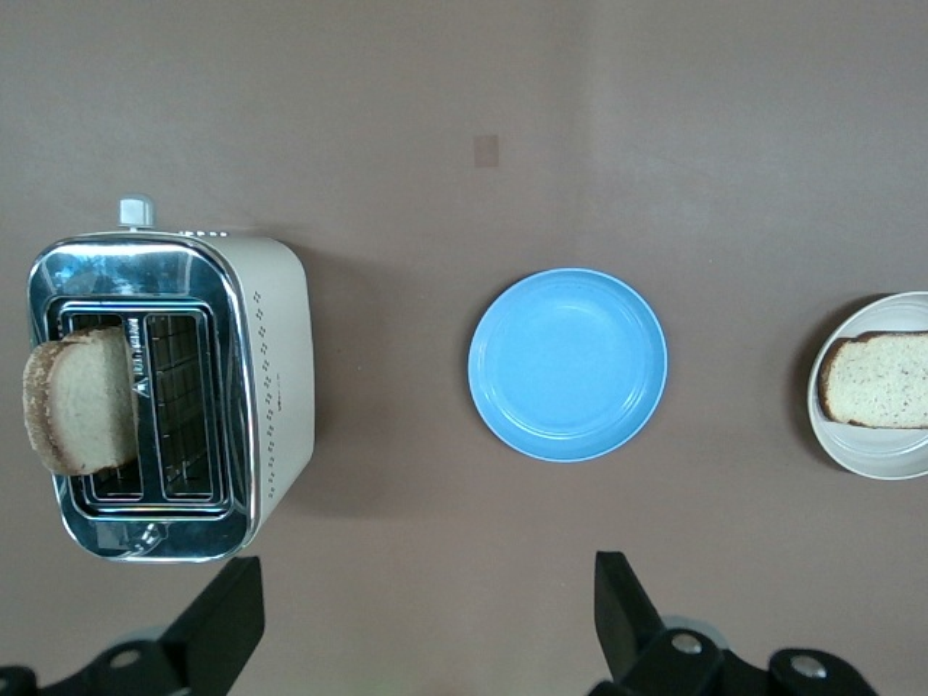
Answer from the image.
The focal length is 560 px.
**Question:** Would nudging the camera leftward bring the toaster at pixel (210, 305) closer to the middle of the view?
**Answer:** yes

**Question:** Relative to the toaster at pixel (210, 305), does the gripper go toward or away from it when sliding slightly right in the camera's view?
**Answer:** away from

**Question:** To approach the bread at pixel (79, 399), should a gripper at the image's centre head left or right in the picture?
**Answer:** left

